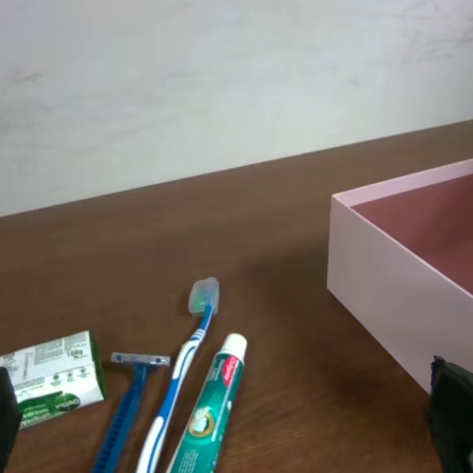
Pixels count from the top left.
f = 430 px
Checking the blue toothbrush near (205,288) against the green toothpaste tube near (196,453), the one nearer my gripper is the green toothpaste tube.
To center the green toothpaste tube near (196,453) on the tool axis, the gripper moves 16 mm to the left and 147 mm down.
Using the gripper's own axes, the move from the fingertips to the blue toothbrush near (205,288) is 17 mm to the left, 135 mm down and 250 mm forward.
